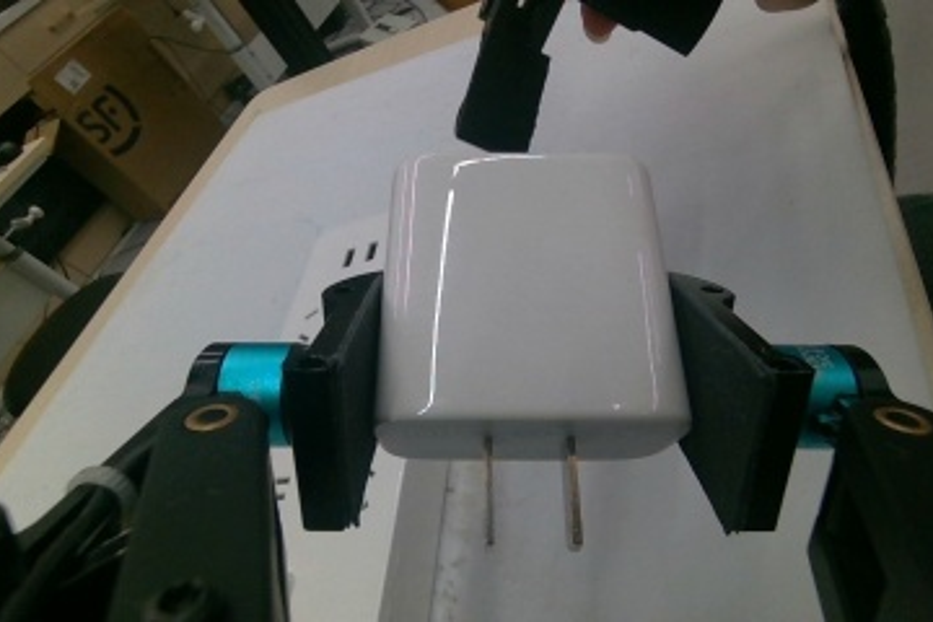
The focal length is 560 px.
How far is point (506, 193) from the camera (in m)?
0.107
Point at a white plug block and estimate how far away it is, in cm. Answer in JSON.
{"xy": [529, 358], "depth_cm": 8.9}
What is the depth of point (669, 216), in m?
0.253
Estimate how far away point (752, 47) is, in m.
0.299
